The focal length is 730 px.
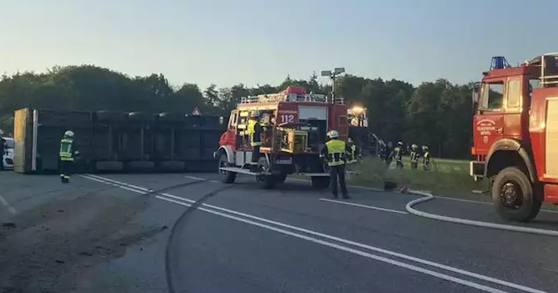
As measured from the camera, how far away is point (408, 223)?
1224 cm

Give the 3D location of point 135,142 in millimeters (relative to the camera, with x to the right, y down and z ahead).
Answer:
(-5652, -147, 29247)

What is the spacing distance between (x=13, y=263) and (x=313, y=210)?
6916mm

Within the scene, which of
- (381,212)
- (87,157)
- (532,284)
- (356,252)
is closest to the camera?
(532,284)

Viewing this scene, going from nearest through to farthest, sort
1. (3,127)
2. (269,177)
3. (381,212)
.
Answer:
(381,212) < (269,177) < (3,127)

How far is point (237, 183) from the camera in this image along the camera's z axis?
76.4 feet

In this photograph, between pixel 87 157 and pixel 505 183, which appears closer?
pixel 505 183

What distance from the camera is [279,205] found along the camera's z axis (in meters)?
15.7

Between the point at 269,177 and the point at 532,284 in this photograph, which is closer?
the point at 532,284

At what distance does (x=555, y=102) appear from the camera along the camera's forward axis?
11.9 m

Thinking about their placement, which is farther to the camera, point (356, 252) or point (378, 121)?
point (378, 121)

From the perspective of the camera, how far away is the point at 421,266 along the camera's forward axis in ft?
27.4

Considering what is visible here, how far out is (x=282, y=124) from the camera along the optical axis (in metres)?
20.3

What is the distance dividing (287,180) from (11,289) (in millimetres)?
17460

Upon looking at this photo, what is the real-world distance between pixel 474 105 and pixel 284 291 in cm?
807

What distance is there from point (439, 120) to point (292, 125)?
43441 mm

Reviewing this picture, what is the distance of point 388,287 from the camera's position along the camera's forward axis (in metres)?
7.31

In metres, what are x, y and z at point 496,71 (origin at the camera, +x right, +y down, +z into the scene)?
(4.08, -1.40, 13.47)

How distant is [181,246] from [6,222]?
13.4 feet

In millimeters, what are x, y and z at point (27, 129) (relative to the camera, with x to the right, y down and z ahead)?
(-9207, -615, 27372)

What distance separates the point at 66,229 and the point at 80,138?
17.0 metres

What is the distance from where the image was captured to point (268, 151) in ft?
67.1

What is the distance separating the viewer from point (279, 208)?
1501cm
